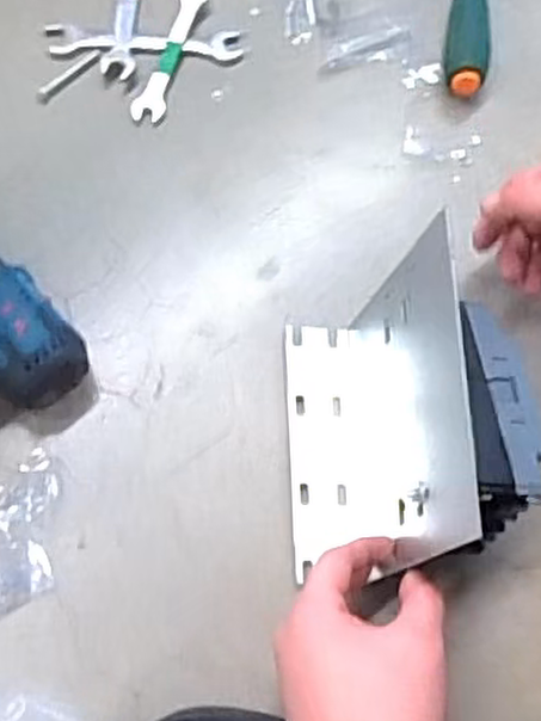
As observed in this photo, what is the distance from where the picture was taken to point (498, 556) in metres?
0.544

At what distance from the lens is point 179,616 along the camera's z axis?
1.680 feet

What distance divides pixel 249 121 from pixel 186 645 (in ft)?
1.241

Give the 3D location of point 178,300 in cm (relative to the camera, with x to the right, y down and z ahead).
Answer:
(-6.4, -4.1, 59.7)

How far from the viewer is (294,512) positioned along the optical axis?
0.541 m

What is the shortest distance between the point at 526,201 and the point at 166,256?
235 millimetres

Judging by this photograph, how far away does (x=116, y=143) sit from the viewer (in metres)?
0.637

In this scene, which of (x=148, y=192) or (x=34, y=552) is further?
(x=148, y=192)

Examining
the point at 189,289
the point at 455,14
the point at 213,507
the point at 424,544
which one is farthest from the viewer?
the point at 455,14

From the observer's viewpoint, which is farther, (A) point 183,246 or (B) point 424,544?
(A) point 183,246

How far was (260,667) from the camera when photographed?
0.499m

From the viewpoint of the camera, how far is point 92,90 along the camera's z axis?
2.142ft

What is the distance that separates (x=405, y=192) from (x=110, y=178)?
21.1 centimetres

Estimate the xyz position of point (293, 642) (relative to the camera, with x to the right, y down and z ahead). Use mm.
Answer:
(12, 145, 427)

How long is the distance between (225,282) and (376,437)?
5.95 inches

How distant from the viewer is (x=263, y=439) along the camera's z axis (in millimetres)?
559

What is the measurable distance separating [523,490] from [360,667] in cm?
12.9

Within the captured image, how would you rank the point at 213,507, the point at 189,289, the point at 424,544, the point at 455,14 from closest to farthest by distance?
the point at 424,544 < the point at 213,507 < the point at 189,289 < the point at 455,14

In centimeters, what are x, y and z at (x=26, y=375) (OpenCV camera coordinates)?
(-15.0, 0.9, 51.5)

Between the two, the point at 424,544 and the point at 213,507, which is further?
the point at 213,507

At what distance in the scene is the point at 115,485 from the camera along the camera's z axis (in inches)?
21.24

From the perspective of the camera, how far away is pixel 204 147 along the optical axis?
64.2cm

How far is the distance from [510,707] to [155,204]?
0.408 meters
